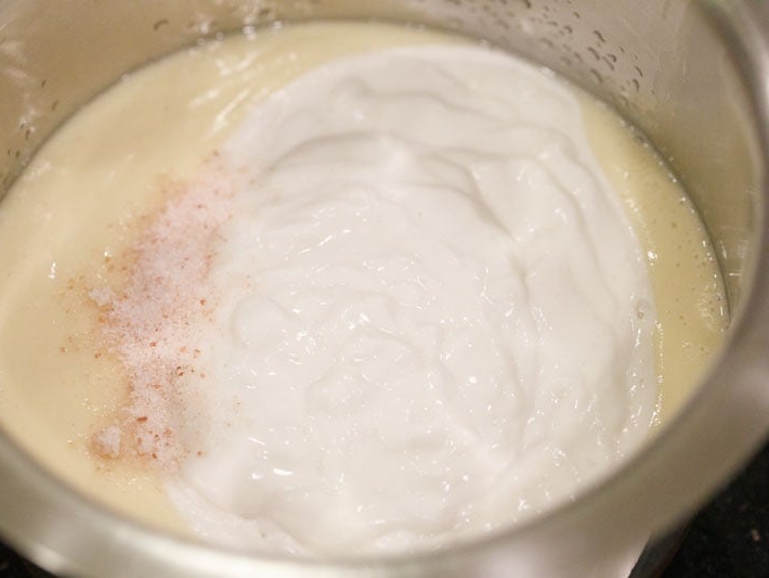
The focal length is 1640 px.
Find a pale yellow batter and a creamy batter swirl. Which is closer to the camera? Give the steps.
Pale yellow batter: at (163, 153), depth ≈ 39.7 cm
Creamy batter swirl: at (398, 307), depth ≈ 35.8 cm
Depths: 35.8 < 39.7
Closer: creamy batter swirl
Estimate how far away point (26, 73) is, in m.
0.39
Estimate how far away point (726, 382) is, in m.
0.30
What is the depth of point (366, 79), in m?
0.41
